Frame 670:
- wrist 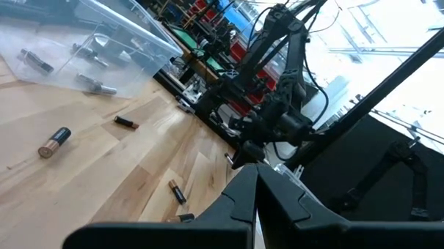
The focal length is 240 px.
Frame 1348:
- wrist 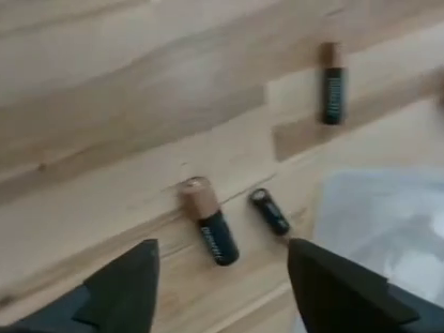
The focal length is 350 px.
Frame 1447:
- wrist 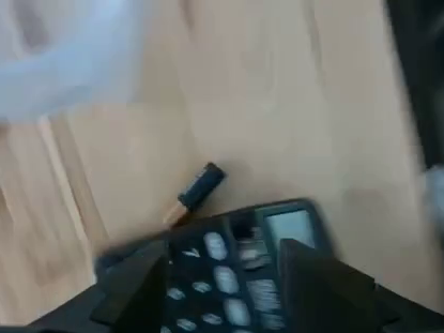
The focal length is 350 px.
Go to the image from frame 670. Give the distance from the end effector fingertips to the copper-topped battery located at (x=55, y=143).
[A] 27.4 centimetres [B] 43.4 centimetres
[A]
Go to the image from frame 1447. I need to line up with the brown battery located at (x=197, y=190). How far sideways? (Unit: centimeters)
Left: 1.1 centimetres.
